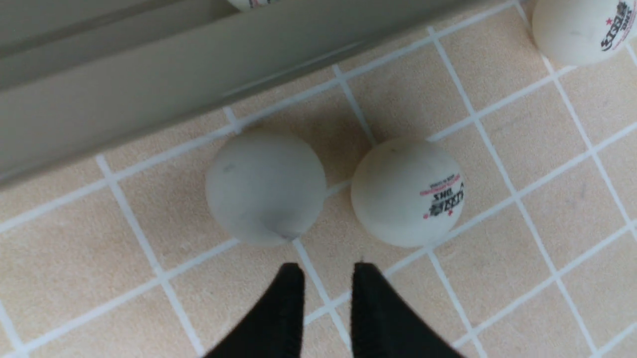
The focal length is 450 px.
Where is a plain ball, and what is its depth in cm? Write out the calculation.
Pixel: (266, 189)
Edges: (220, 148), (311, 225)
Apparent size = √((311 - 220)² + (225 - 148)²) = 119 px
Real size ≈ 3.8 cm
Distance from the camera = focal length · real size / apparent size = 450 · 3.8 / 119 = 14.4 cm
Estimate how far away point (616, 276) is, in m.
0.208
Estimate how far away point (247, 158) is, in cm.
13.6
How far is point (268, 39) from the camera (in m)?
0.085
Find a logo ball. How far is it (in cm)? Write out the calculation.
Pixel: (406, 192)
Edges: (351, 192), (465, 192)
Apparent size = 465 - 351 = 114 px
Real size ≈ 3.9 cm
Distance from the camera = focal length · real size / apparent size = 450 · 3.9 / 114 = 15.4 cm
